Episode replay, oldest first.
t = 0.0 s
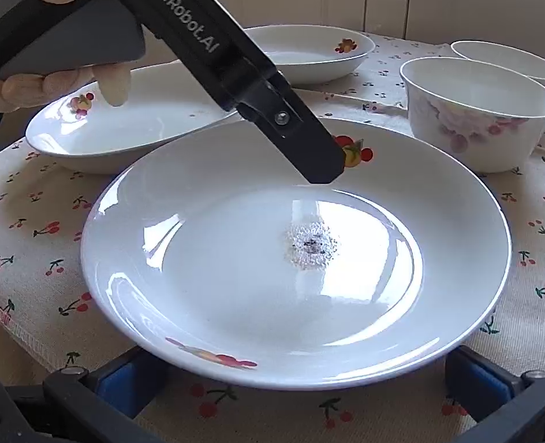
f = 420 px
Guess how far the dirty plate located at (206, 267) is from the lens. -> The camera is 17.1 cm from the dirty plate located at (206, 267).
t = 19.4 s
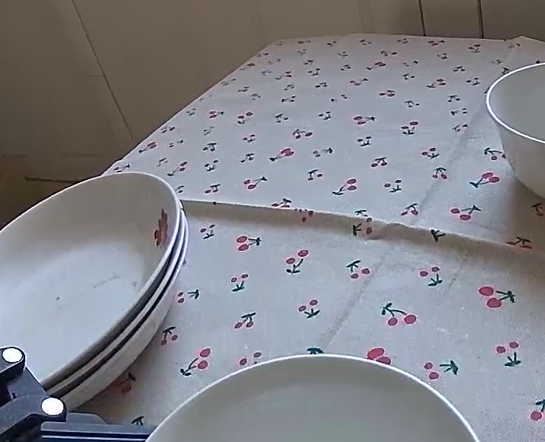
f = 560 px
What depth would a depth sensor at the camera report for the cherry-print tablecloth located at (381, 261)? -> 28.4 cm or so.
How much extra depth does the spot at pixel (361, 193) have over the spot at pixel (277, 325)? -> The gap is 7.0 cm.
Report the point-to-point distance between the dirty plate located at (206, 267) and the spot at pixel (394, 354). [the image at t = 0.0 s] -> About 8.1 cm.
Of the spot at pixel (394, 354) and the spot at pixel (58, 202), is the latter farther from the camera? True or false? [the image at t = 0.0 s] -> True.
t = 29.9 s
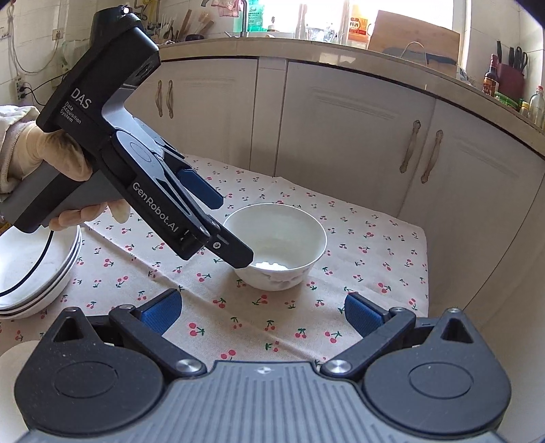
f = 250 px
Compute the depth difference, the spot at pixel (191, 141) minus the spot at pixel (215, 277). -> That's about 54.5 cm.
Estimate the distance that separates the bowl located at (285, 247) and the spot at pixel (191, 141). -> Roughly 67.0 cm in a straight line.
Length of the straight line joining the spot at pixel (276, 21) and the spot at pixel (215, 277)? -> Straight line: 122.6 cm.
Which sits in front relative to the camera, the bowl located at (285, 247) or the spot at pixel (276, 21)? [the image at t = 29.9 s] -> The bowl located at (285, 247) is nearer.
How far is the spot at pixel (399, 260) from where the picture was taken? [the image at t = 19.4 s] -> 28.0 cm from the camera.
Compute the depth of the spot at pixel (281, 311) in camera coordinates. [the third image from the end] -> Roughly 15.1 cm.
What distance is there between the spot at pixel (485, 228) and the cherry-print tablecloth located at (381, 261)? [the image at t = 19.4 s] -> I get 5.8 cm.
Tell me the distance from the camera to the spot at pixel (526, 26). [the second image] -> 67.4 cm, roughly.
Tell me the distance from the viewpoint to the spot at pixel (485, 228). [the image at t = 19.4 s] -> The depth is 28.3 cm.
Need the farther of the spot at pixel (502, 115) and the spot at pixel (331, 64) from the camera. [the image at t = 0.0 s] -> The spot at pixel (331, 64) is further.
